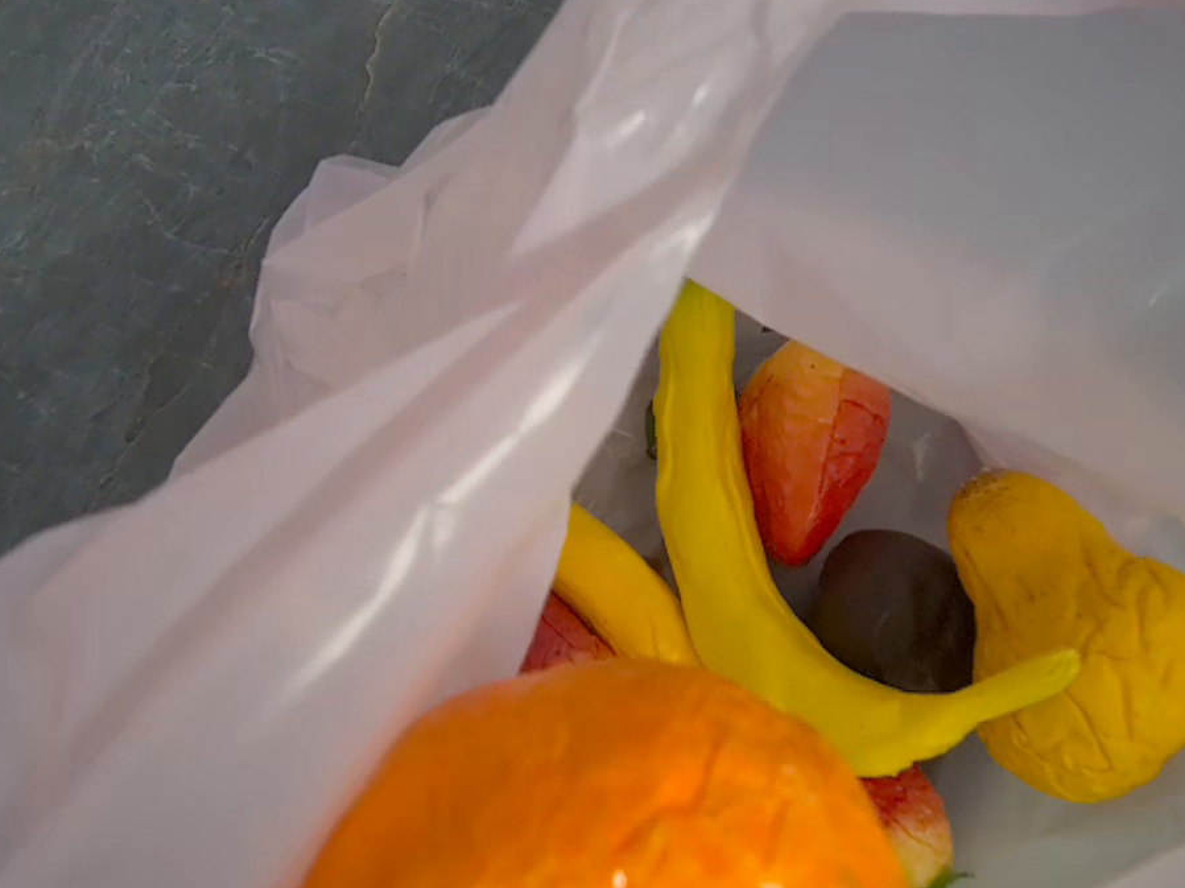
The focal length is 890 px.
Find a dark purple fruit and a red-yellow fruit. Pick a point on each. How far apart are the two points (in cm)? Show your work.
Dark purple fruit: pixel (895, 612), depth ≈ 26.5 cm
Red-yellow fruit: pixel (812, 451), depth ≈ 28.8 cm
Difference across the image ≈ 5.0 cm
Depth difference = 28.8 - 26.5 = 2.3 cm
Total distance = √(difference across the image² + depth difference²) = √(5.0² + 2.3²) = 5.5 cm
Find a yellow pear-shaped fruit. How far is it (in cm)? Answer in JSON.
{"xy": [1089, 641], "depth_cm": 21.6}
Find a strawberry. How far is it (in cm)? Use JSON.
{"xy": [913, 817], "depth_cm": 24.8}
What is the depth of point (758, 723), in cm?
7.6
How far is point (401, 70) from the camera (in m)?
0.379
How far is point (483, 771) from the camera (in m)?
0.073
